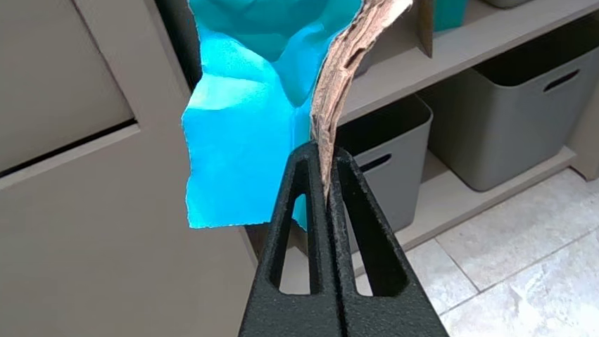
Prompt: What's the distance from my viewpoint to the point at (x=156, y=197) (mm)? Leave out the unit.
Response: 534

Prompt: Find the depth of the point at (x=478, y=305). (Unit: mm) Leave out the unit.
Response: 880

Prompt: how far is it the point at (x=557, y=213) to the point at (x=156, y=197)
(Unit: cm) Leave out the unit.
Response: 83.2

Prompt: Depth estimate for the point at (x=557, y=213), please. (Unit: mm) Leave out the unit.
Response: 980

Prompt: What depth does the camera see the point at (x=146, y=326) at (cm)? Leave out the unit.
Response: 69.9

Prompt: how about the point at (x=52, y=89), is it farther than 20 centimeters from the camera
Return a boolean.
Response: true

